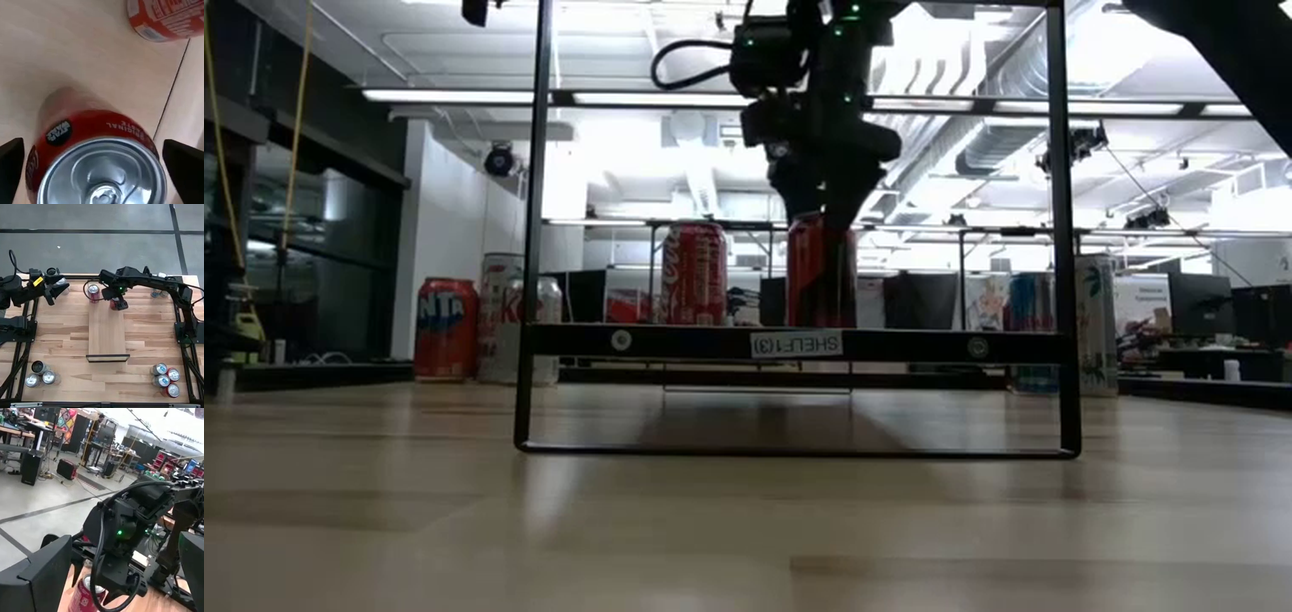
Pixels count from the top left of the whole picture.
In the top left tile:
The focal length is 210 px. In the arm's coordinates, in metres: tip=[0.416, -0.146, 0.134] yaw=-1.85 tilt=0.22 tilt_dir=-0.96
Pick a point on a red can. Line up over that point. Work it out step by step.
Red can: pixel (96, 168)
Going straight down, the gripper lands at: (98, 147)
Gap right in the picture ≈ -0.008 m
Gap up in the picture ≈ 0.001 m
Picture right, in the arm's axes = (cos(yaw), sin(yaw)) = (cos(-1.85), sin(-1.85)) = (-0.276, -0.961)
Picture up, in the arm's axes = (-sin(yaw), cos(yaw)) = (0.961, -0.276)
Move = gap right × picture right + gap up × picture up = -0.008 × (-0.276, -0.961) + 0.001 × (0.961, -0.276) = (0.003, 0.007) m
New position = tip + move = (0.416, -0.146) + (0.003, 0.007) = (0.419, -0.139) m
Distance to move = √(0.003² + 0.007²) = 0.008 m
Already lined up (within 0.02 m)? 0.008 < 0.02, so yes
